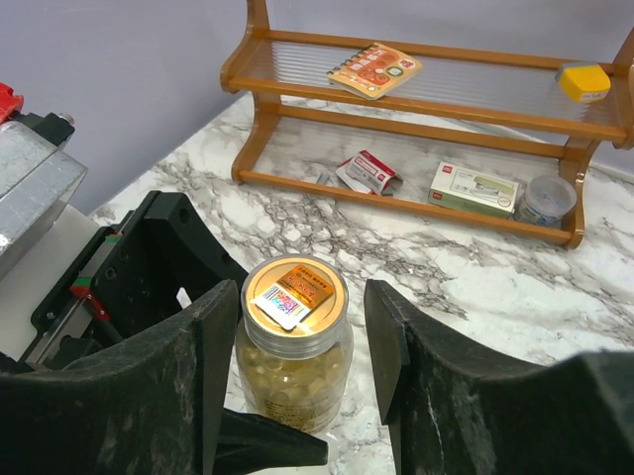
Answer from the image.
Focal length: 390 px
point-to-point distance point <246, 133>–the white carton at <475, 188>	39.9 cm
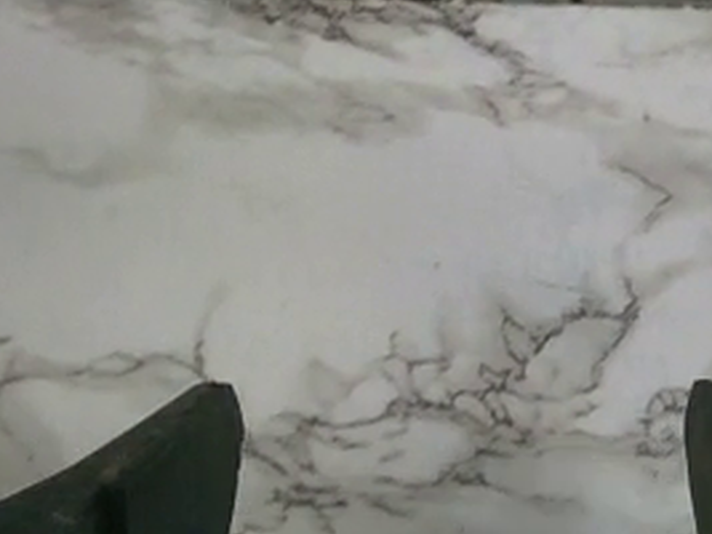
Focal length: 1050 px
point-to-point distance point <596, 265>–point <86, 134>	11.7 cm
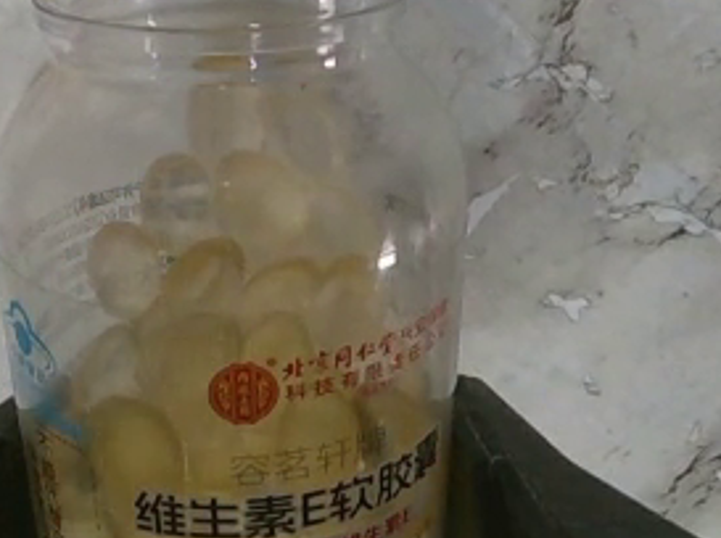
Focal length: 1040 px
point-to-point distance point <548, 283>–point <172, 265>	10.4 cm
